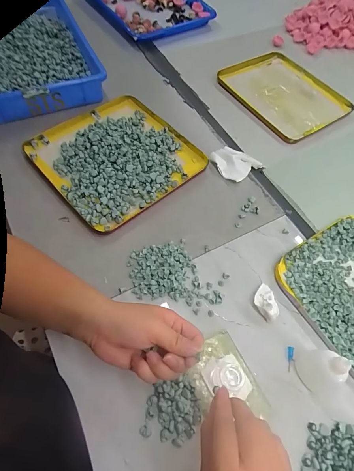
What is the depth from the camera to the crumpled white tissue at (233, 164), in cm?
55.5
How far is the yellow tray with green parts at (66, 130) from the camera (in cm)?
53.5
